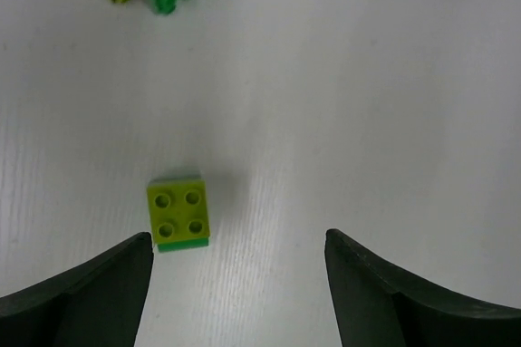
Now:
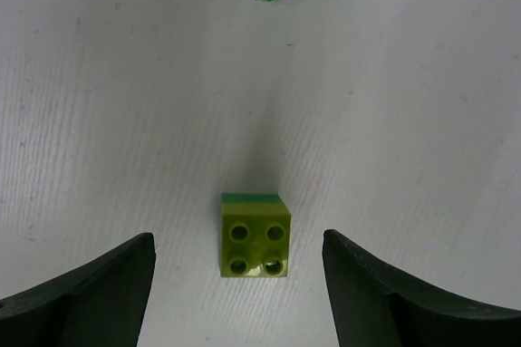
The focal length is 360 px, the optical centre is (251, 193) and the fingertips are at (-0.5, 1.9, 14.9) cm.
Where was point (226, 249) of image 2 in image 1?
[154, 218]
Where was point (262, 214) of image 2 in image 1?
[179, 184]
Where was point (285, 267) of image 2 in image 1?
[206, 226]
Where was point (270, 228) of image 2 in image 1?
[187, 194]
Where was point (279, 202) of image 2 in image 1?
[198, 178]
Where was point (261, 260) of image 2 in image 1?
[184, 223]
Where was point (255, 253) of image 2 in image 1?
[178, 217]
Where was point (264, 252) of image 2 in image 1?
[185, 216]
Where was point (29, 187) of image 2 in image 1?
out of view
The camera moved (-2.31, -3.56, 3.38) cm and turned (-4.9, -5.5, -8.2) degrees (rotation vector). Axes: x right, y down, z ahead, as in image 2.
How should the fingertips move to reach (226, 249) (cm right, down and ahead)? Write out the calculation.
Match in image 1: (154, 218)
Lens distortion: small
Without the rotation = (154, 218) rotated by (4.9, 5.5, 8.2) degrees = (190, 176)
Disparity in y = 176 - 249 = -73 px
Pixels from centre = 176 - 193 = -17 px
Depth = (focal length * move down - pixels from centre * move ahead) / disparity = (360 * (-3.56) - (-17) * 3.38) / (-73) = (-1281.6 - (-57.46)) / (-73) = -1224.14 / (-73) = 16.8 cm
Right of the camera = (x - centre x) * depth / focal length = (226 - 251) * 16.8 / 360 = -1.2 cm
Down from the camera = (y - centre y) * depth / focal length = (249 - 193) * 16.8 / 360 = 2.6 cm
From the fingertips = (right, down, depth) - fingertips = (-1.2, 2.6, 16.8) - (-0.5, 1.9, 14.9) = (-0.7, 0.7, 1.9) cm
If I closed now, would that point be between the fingertips? maybe
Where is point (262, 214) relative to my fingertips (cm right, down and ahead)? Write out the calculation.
Match in image 1: (179, 184)
Lens distortion: small
Without the rotation = (179, 184) rotated by (4.9, 5.5, 8.2) degrees = (218, 146)
Disparity in y = 146 - 214 = -68 px
Pixels from centre = 146 - 193 = -47 px
Depth = (focal length * move down - pixels from centre * move ahead) / disparity = (360 * (-3.56) - (-47) * 3.38) / (-68) = (-1281.6 - (-158.86)) / (-68) = -1122.74 / (-68) = 16.5 cm
Right of the camera = (x - centre x) * depth / focal length = (262 - 251) * 16.5 / 360 = 0.5 cm
Down from the camera = (y - centre y) * depth / focal length = (214 - 193) * 16.5 / 360 = 1.0 cm
From the fingertips = (right, down, depth) - fingertips = (0.5, 1.0, 16.5) - (-0.5, 1.9, 14.9) = (1.0, -0.9, 1.6) cm
If I closed now, would that point be between the fingertips? no
